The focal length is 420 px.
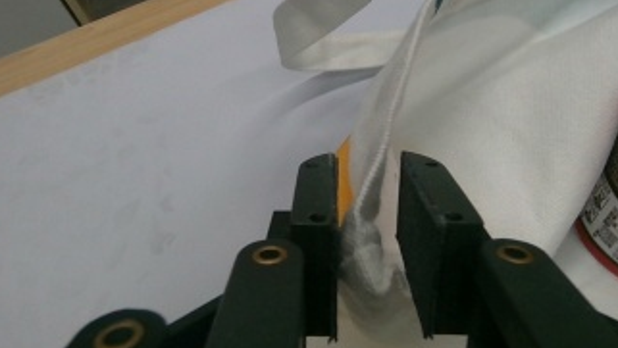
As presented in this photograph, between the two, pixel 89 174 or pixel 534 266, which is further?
pixel 89 174

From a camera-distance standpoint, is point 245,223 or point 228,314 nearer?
point 228,314

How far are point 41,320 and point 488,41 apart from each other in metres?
0.332

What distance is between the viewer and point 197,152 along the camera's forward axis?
313 millimetres

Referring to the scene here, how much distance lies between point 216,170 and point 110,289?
0.106 m

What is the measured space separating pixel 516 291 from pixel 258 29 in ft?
1.092

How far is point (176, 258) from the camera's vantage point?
272 millimetres

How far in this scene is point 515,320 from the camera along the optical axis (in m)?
0.061

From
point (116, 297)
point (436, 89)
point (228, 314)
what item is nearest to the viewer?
point (228, 314)

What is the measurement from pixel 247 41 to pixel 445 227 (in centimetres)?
31.3

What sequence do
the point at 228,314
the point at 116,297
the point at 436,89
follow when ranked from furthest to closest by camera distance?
the point at 116,297, the point at 436,89, the point at 228,314

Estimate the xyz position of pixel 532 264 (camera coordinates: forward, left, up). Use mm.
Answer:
(71, -39, -16)

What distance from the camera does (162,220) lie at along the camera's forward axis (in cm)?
29.6

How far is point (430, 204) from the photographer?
0.287 feet

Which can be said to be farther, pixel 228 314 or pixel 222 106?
pixel 222 106

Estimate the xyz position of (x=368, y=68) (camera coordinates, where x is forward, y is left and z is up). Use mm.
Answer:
(273, -39, 70)

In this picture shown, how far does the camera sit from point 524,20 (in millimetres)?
200

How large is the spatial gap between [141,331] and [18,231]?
0.335 m

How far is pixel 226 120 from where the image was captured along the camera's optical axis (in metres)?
0.316

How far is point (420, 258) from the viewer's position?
0.092 metres

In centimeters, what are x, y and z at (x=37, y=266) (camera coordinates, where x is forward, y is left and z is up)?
(31.6, 20.0, -6.8)

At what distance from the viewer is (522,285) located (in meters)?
0.065

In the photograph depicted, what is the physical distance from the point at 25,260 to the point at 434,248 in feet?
1.109
